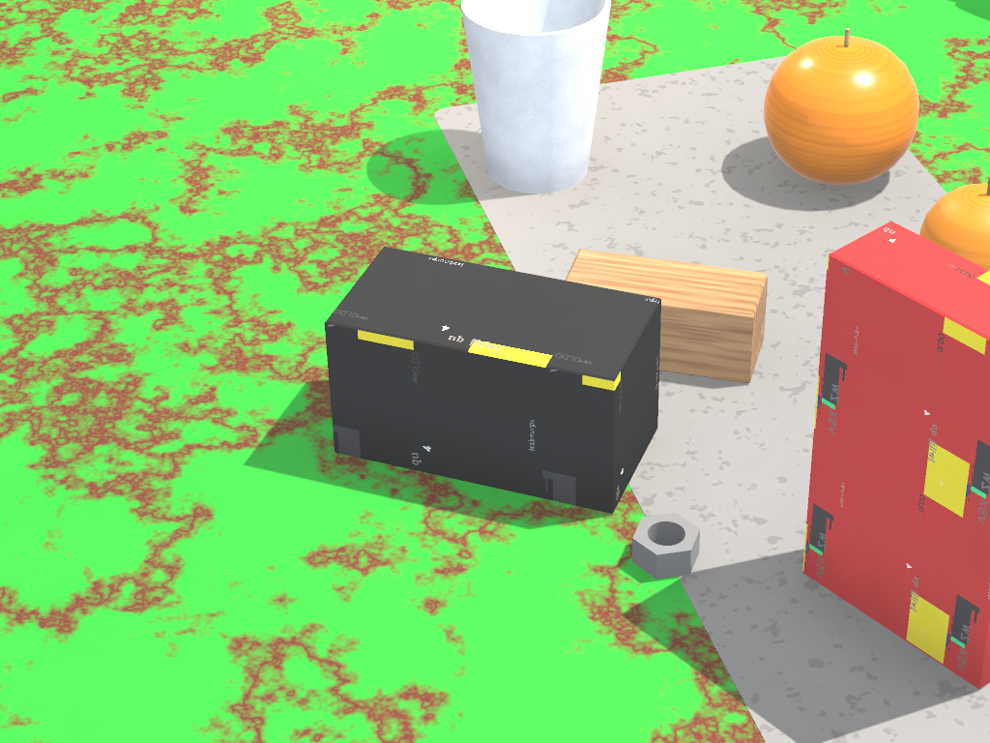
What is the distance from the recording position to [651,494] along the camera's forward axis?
968 millimetres

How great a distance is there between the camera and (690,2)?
137.0 cm

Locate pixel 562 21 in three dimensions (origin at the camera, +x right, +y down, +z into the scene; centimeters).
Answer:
(3.7, -19.0, 118.6)

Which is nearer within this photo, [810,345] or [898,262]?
[898,262]

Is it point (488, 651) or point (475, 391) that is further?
point (475, 391)

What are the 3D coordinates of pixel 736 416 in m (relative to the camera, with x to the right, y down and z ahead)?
(0.112, 0.021, 1.014)

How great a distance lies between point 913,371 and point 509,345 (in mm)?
192

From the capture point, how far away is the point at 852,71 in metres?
1.136

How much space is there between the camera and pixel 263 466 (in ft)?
3.252

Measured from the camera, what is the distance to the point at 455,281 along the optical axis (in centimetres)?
97.9

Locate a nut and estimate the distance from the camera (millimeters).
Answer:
(665, 546), 918 millimeters

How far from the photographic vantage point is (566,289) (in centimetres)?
97.2

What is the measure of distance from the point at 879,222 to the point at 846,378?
0.319 metres

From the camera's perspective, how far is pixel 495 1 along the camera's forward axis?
1.177 metres

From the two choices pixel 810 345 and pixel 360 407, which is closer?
pixel 360 407

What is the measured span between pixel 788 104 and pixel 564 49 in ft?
0.406

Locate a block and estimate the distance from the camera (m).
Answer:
[693, 310], 1.019 m

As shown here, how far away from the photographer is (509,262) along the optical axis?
112.7cm

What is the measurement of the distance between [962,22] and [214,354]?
546 mm
